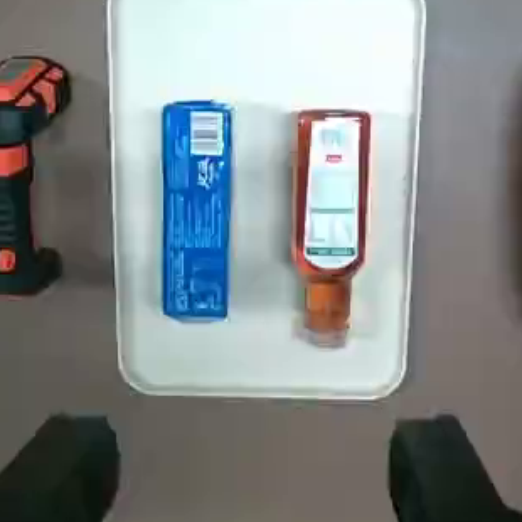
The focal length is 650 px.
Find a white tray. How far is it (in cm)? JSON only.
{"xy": [275, 44], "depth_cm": 55.2}
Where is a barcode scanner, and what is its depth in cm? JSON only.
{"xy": [24, 93], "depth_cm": 49.7}
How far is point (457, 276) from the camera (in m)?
0.591
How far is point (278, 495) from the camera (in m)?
0.634
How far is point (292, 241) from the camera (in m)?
0.585
